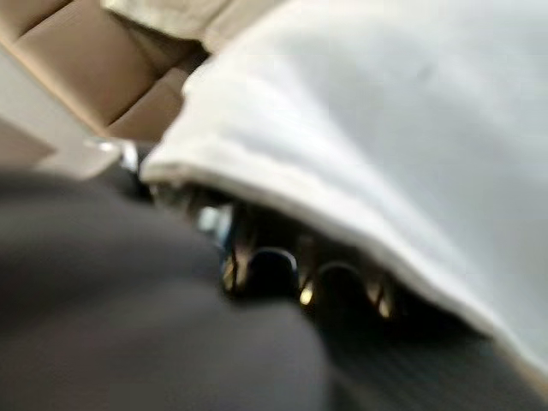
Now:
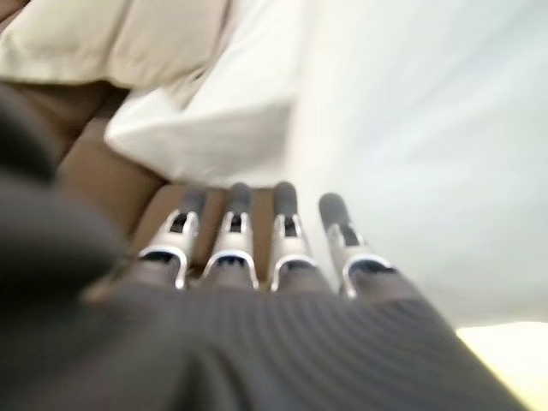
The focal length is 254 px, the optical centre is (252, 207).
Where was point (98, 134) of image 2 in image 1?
[181, 87]
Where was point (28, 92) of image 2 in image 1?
[134, 35]
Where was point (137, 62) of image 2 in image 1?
[231, 37]
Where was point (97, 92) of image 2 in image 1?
[187, 48]
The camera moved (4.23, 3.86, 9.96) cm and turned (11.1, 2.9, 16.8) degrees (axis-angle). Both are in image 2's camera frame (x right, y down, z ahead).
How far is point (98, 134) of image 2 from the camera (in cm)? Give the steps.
Match in image 1: (181, 87)
Lens distortion: small
Corrected for the turn = (181, 87) rotated by (-11.1, -2.9, -16.8) degrees = (148, 166)
Disparity in x = 148 - 98 = 50 px
Pixels from centre = 148 - 252 = -104 px
Depth = (focal length * move right - pixels from centre * move ahead) / disparity = (254 * 4.23 - (-104) * 9.96) / 50 = (1074.42 - (-1035.84)) / 50 = 2110.26 / 50 = 42.2 cm
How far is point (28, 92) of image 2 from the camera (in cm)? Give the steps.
Match in image 1: (134, 35)
Lens distortion: small
Corrected for the turn = (134, 35) rotated by (-11.1, -2.9, -16.8) degrees = (94, 134)
Disparity in x = 94 - 28 = 66 px
Pixels from centre = 94 - 252 = -158 px
Depth = (focal length * move right - pixels from centre * move ahead) / disparity = (254 * 4.23 - (-158) * 9.96) / 66 = (1074.42 - (-1573.68)) / 66 = 2648.1 / 66 = 40.1 cm
